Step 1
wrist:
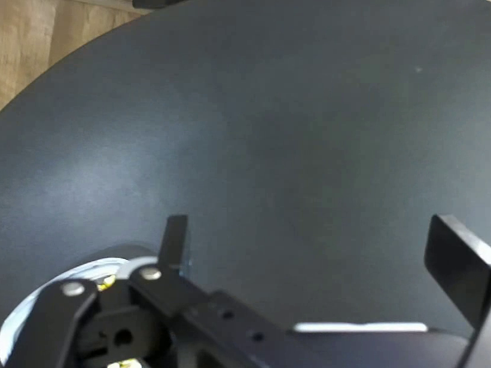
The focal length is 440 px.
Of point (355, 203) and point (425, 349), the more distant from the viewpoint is point (355, 203).
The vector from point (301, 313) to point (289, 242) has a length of 8.1 centimetres.
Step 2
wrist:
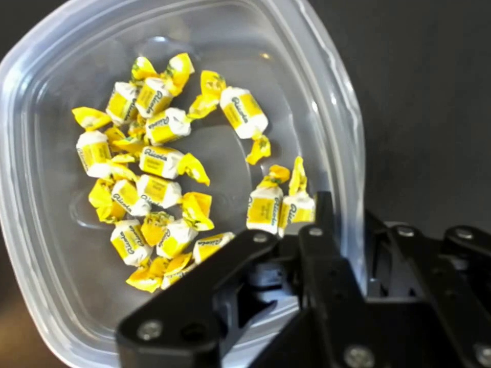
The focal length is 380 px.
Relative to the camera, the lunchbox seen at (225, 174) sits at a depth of 22.5 centimetres.
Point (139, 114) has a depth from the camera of 22.1 centimetres.
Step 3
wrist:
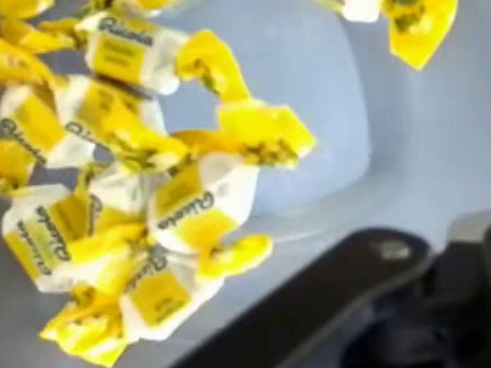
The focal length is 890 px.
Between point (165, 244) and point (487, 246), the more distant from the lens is point (165, 244).
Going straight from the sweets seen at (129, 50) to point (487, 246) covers 11.5 centimetres.
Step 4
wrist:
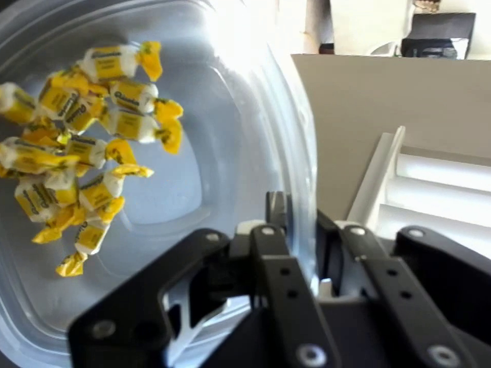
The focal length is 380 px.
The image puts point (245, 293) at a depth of 12.5 centimetres.
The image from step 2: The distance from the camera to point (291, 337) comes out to 8.4 centimetres.
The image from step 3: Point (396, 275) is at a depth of 11.6 centimetres.
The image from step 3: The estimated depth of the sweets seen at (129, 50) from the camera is 21.1 centimetres.
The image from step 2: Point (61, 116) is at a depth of 22.7 centimetres.
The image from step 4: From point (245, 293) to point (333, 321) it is 4.1 centimetres.
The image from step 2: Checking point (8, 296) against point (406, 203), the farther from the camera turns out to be point (8, 296).
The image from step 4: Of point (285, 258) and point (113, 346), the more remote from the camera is point (285, 258).
